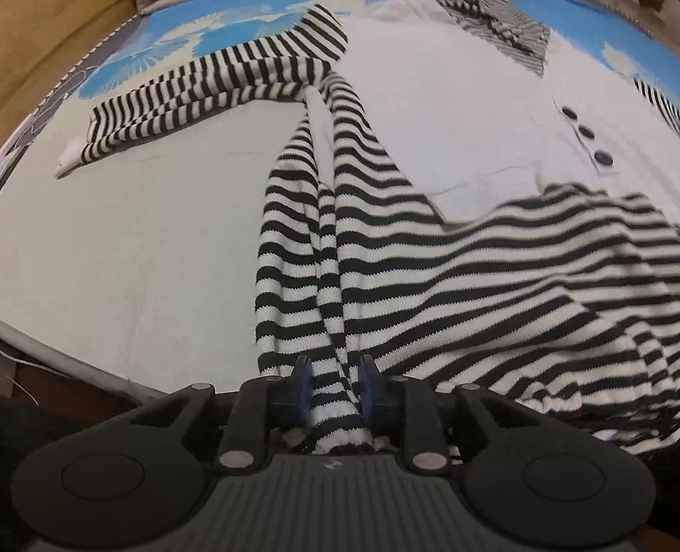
How far back from the lens is the spot at pixel <68, 360>? Use a full sentence.
In this image, the depth of the spot at pixel <68, 360> is roughly 0.185 metres.

Judging from the image, how far is the spot at pixel <401, 542> from the spot at pixel <194, 146>? Use a full sentence.
Between the spot at pixel <401, 542> and the spot at pixel <194, 146>, the distance is 0.297 metres.

In this picture, how far from the camera is the spot at pixel <401, 542>? Tell me briefly.
The depth at the spot at pixel <401, 542> is 0.038 metres.

